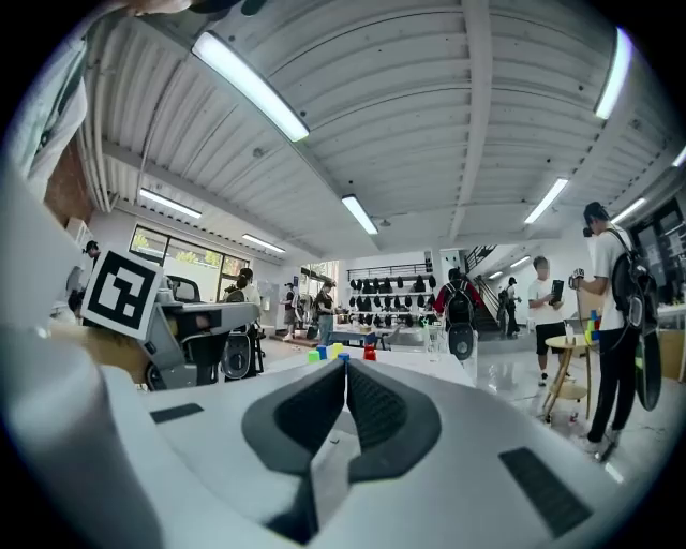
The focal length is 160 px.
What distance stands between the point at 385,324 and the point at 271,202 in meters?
3.42

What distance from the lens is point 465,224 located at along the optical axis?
305.7cm

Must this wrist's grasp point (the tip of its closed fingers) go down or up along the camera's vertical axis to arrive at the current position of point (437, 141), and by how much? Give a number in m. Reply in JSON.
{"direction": "up", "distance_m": 1.651}

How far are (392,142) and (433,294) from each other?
9.375 feet

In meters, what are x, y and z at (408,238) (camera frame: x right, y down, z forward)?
(1.636, -1.070, 4.011)

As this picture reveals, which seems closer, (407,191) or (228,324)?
(228,324)

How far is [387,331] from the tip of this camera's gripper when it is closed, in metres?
3.26

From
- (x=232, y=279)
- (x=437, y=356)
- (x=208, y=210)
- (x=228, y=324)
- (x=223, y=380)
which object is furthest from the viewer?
(x=232, y=279)

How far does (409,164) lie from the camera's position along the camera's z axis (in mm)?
1798

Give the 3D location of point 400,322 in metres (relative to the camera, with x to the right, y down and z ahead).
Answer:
(1.206, 0.955, 3.458)

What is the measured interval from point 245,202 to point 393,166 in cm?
259.1

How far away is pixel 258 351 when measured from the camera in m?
2.17

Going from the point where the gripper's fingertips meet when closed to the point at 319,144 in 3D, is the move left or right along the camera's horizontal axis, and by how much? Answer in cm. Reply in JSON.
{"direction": "left", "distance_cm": 30.3}

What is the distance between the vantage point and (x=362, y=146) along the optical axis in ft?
5.23

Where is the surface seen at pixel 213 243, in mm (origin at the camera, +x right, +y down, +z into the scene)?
(-3863, -1039, 3902)

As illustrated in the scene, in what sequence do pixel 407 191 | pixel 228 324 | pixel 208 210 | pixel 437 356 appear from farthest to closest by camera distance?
pixel 208 210 > pixel 407 191 > pixel 437 356 > pixel 228 324

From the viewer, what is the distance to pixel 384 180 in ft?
7.00

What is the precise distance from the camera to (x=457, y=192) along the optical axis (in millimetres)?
2154

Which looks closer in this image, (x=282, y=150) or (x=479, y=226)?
(x=282, y=150)

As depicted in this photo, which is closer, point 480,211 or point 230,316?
point 230,316

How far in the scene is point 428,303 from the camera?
125.37 inches

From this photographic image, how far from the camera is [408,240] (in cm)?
409.5

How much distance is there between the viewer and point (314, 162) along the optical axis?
1.72 metres

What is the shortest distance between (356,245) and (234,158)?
3.51m

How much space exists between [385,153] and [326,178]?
0.83 metres

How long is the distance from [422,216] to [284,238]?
10.489 feet

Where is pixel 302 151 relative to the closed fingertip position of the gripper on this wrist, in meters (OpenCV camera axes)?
(-0.481, -1.489, 1.404)
